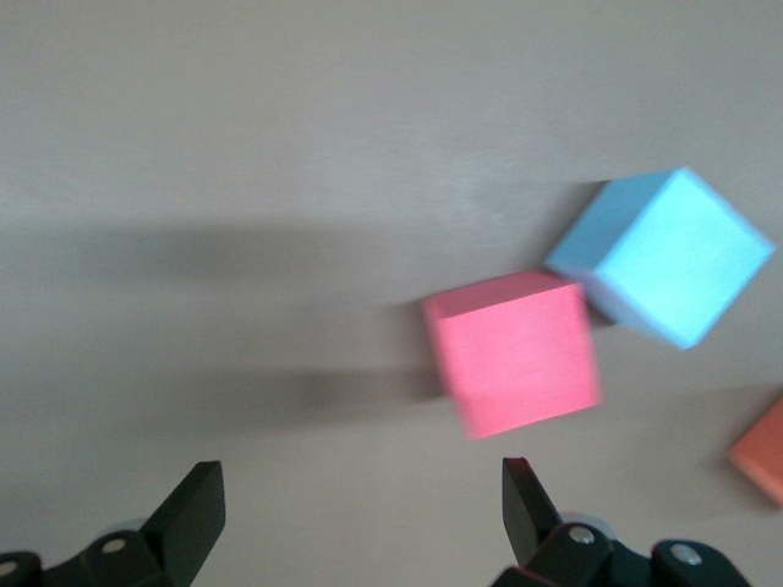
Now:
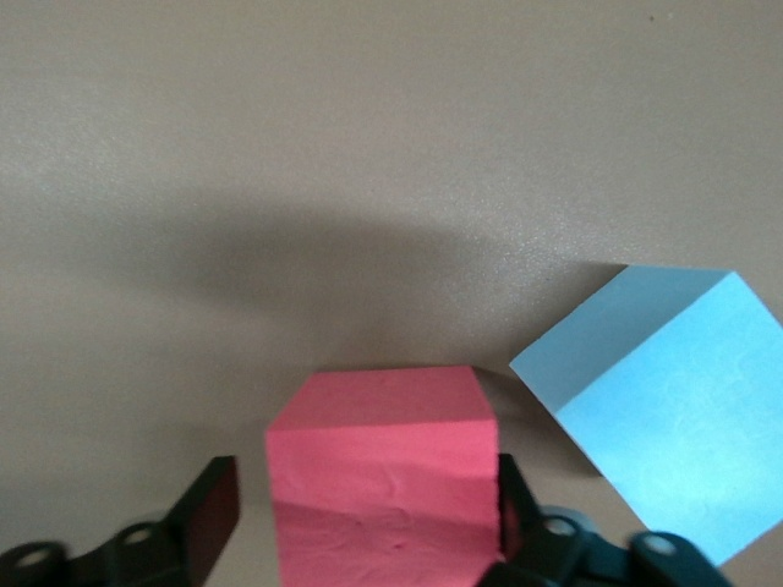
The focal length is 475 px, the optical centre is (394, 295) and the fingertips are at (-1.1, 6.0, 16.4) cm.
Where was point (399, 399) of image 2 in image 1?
[504, 290]
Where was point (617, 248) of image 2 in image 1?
[600, 170]
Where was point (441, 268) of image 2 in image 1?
[489, 206]
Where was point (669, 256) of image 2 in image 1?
[638, 167]
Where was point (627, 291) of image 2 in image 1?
[615, 194]
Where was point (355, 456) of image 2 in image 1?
[498, 323]
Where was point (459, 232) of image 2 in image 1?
[495, 180]
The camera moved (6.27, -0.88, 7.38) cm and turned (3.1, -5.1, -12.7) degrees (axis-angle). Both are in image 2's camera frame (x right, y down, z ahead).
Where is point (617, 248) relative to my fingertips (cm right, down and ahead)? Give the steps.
Same point in image 1: (600, 170)
Lens distortion: small
With the camera's turn undone = (600, 170) rotated by (-3.1, 5.1, 12.7) degrees = (671, 246)
Shift in x = 671 - 617 = 54 px
Pixels from centre = 671 - 394 = 277 px
Depth = (focal length · move right - pixels from centre · move ahead) / shift = (475 · 6.27 - 277 · 7.38) / 54 = (2978.25 - 2044.26) / 54 = 933.99 / 54 = 17.3 cm
Right of the camera = (x - centre x) · depth / focal length = (617 - 394) · 17.3 / 475 = 8.1 cm
Down from the camera = (y - centre y) · depth / focal length = (248 - 295) · 17.3 / 475 = -1.7 cm
Offset = (right, down, depth) - fingertips = (8.1, -1.7, 17.3) - (-1.1, 6.0, 16.4) = (9.2, -7.7, 0.9) cm
Between the fingers? no
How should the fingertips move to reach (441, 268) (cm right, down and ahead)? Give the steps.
Same point in image 1: (489, 206)
Lens distortion: small
With the camera's turn undone = (489, 206) rotated by (-3.1, 5.1, 12.7) degrees = (548, 258)
Shift in x = 548 - 441 = 107 px
Pixels from centre = 548 - 394 = 154 px
Depth = (focal length · move right - pixels from centre · move ahead) / shift = (475 · 6.27 - 154 · 7.38) / 107 = (2978.25 - 1136.52) / 107 = 1841.73 / 107 = 17.2 cm
Right of the camera = (x - centre x) · depth / focal length = (441 - 394) · 17.2 / 475 = 1.7 cm
Down from the camera = (y - centre y) · depth / focal length = (268 - 295) · 17.2 / 475 = -1.0 cm
Offset = (right, down, depth) - fingertips = (1.7, -1.0, 17.2) - (-1.1, 6.0, 16.4) = (2.8, -7.0, 0.8) cm
Between the fingers? no
